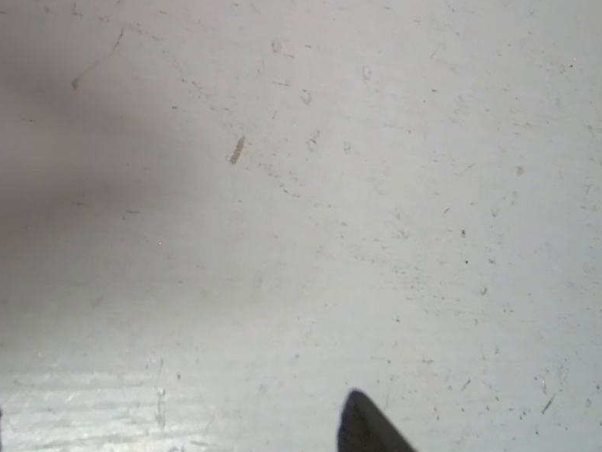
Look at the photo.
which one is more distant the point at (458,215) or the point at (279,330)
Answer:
the point at (458,215)
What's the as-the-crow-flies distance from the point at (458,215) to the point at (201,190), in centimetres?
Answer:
11.1 centimeters
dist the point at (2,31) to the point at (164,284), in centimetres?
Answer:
7.5 centimeters
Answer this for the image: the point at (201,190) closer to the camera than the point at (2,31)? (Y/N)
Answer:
N
